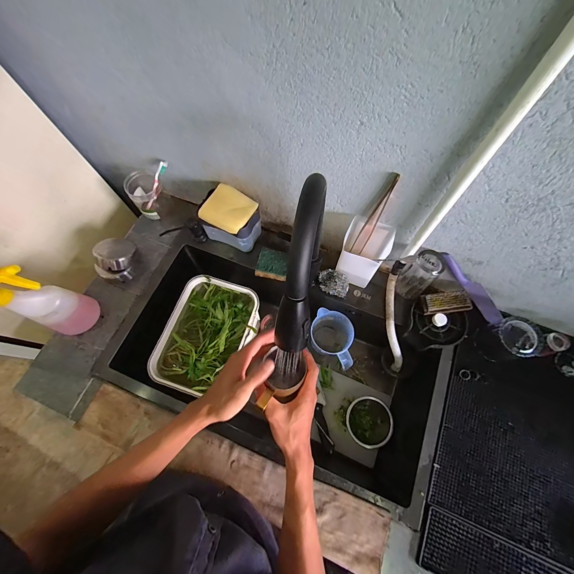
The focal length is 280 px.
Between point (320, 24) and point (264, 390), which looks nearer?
point (320, 24)

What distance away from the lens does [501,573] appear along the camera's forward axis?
0.497 meters

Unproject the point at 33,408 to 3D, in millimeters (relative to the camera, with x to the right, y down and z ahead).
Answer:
(-1296, 617, 1405)

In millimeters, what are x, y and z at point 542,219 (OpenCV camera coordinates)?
(389, -103, 418)

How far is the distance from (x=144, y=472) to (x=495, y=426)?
0.663 m

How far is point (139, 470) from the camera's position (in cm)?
38.8

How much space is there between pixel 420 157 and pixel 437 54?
131mm

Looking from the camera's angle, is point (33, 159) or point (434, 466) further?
point (33, 159)

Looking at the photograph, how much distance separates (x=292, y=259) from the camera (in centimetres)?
32.6

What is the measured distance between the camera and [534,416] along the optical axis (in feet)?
1.889

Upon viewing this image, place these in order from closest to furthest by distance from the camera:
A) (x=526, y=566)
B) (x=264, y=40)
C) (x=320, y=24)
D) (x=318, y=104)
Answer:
(x=320, y=24), (x=264, y=40), (x=318, y=104), (x=526, y=566)

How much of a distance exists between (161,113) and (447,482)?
92.6cm

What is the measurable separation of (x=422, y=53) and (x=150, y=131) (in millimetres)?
542

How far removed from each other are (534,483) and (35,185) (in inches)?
48.97

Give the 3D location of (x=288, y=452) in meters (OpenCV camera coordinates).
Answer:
(0.002, 0.257, 0.428)

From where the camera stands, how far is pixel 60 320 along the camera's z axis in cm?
59.6

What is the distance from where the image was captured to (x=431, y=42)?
0.291 meters

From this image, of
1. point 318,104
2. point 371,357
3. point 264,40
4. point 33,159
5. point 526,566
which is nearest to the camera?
point 264,40

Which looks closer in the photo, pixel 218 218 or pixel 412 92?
pixel 412 92

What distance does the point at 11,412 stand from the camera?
1.390 m

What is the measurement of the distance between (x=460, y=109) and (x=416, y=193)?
0.147 m

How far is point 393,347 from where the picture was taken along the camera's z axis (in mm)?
658

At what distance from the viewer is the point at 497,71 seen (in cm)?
29.1
